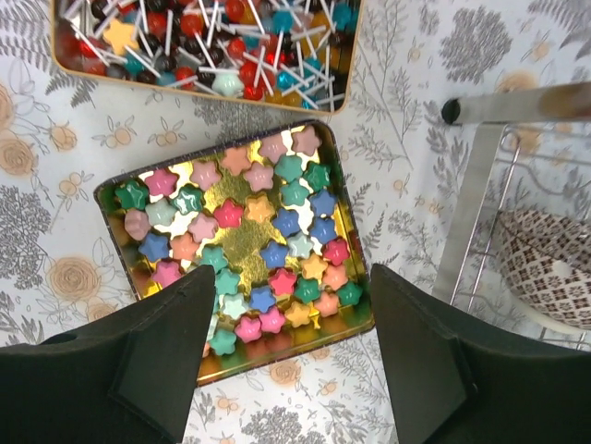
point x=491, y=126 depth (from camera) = 25 cm
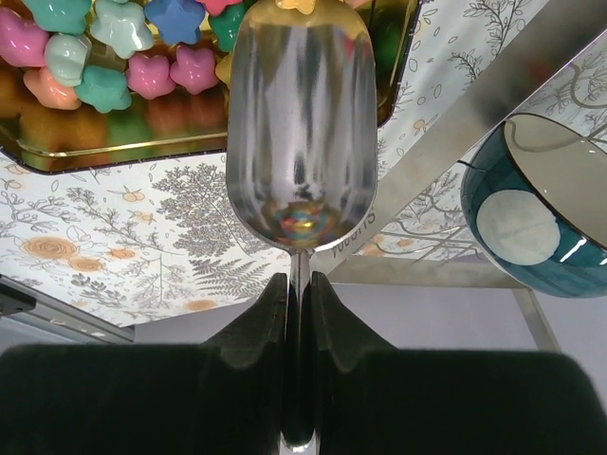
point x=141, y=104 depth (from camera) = 18 cm
